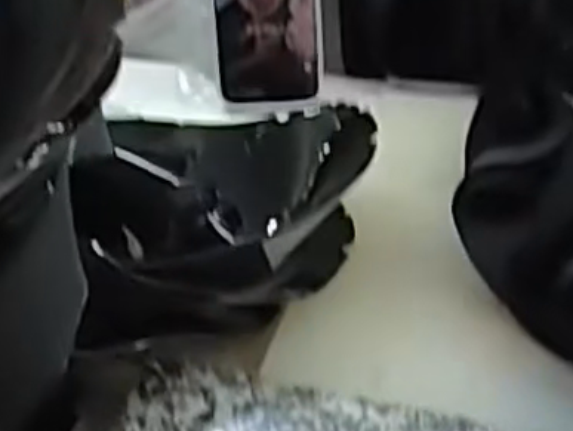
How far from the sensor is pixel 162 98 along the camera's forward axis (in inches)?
30.02

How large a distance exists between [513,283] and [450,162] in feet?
0.437

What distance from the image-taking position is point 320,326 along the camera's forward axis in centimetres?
54.0

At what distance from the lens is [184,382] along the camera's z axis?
517 mm

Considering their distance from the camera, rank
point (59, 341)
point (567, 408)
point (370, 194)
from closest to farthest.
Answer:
point (59, 341) → point (567, 408) → point (370, 194)

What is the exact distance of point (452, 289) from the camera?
0.553 meters

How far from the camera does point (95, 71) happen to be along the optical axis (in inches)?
15.89

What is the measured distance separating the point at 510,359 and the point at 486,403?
3.3cm

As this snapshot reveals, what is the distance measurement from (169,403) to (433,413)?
135mm

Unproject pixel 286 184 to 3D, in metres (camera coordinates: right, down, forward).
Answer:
(0.000, -0.018, 0.556)

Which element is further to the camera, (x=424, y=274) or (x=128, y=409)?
(x=424, y=274)

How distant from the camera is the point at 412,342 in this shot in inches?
20.78

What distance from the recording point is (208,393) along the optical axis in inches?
20.13

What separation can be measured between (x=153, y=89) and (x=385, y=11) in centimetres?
19.1

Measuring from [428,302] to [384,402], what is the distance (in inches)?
2.95

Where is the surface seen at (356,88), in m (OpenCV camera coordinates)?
(0.052, -0.095, 0.737)

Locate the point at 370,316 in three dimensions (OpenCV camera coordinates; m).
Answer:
(0.047, 0.056, 0.545)

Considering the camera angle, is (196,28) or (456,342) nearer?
(456,342)

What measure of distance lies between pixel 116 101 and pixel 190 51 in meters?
0.082

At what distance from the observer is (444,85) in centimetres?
74.0

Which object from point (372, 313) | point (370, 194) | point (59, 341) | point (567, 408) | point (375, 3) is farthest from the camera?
point (375, 3)

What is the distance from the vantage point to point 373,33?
29.90 inches
